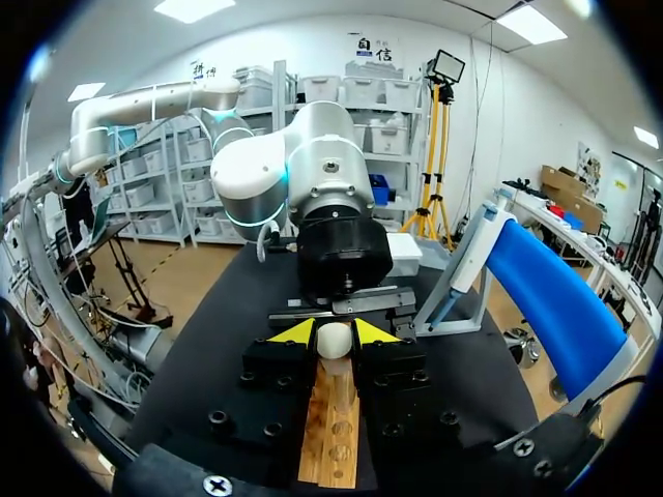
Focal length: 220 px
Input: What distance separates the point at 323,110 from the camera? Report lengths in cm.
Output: Depth: 26 centimeters.
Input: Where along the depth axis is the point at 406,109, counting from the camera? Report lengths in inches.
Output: It's 56 inches away.
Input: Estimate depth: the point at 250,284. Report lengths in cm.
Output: 52 centimeters.
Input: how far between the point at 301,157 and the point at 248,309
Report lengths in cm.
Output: My estimate is 36 centimeters.
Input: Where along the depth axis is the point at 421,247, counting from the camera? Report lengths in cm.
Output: Approximately 65 centimeters.
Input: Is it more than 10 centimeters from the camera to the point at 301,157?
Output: yes
